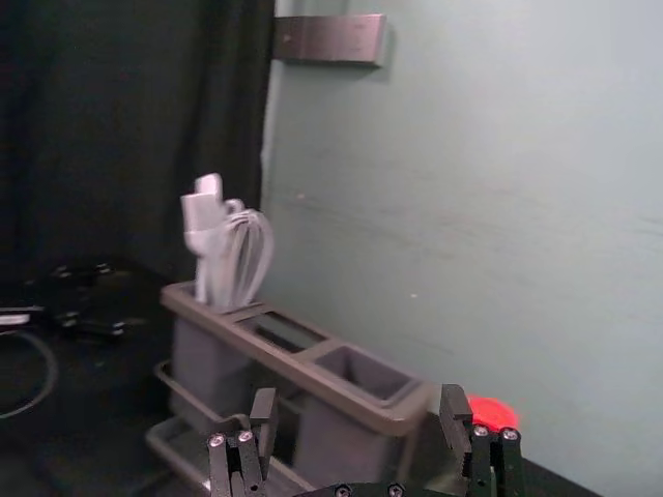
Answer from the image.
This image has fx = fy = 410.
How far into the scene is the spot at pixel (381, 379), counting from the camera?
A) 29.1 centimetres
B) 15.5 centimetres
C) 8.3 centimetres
A
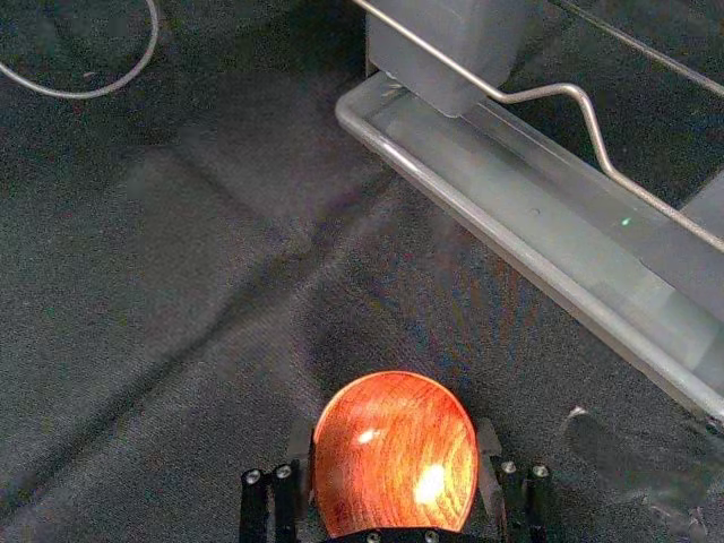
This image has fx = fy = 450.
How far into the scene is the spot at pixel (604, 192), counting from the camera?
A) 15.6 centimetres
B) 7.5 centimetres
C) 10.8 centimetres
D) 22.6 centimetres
D
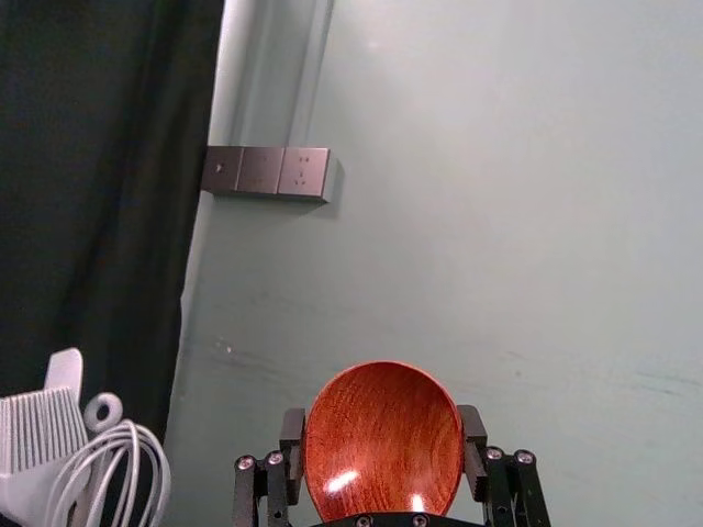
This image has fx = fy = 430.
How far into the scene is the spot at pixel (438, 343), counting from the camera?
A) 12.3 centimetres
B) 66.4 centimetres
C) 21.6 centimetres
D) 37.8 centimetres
B
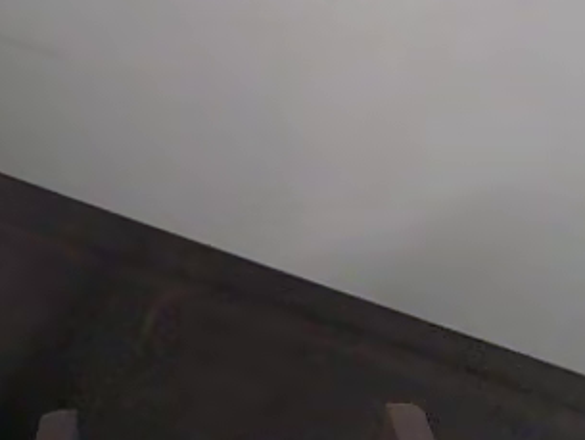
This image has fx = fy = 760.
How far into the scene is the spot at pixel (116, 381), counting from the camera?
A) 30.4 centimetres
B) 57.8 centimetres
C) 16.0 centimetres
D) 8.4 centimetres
A
